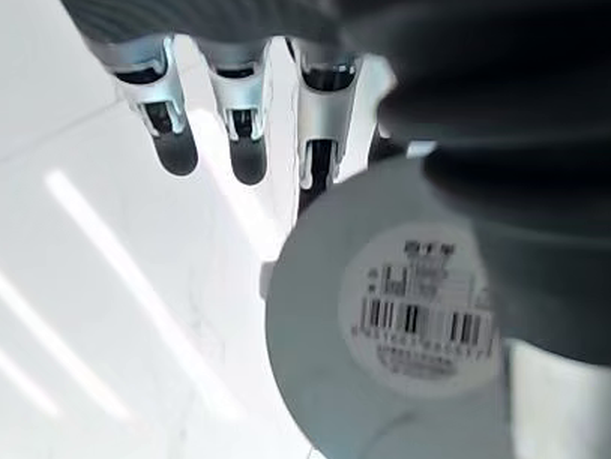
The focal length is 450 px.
Please tell me the depth of the surface at x=20, y=128 as seen from the camera.
Answer:
58.3 centimeters.
Please tell me the depth of the surface at x=33, y=446 as seen from the camera.
Answer:
57.4 centimeters.
Please tell me the depth of the surface at x=532, y=453 as seen from the camera.
Answer:
9.0 centimeters.
Please tell me the depth of the surface at x=174, y=263 as seen from the camera.
Answer:
76.9 centimeters.
Please tell me the depth of the surface at x=599, y=384 as seen from the camera.
Answer:
7.3 centimeters.
Please tell me the depth of the surface at x=596, y=371 as seen from the camera.
Answer:
7.3 centimeters.
Tell me if the surface at x=464, y=287 is nearer to the camera than 10 centimeters. Answer yes or no.
Answer:
No.
How far is the surface at x=464, y=287 located from the surface at x=599, y=384?
Answer:
5.8 centimeters.
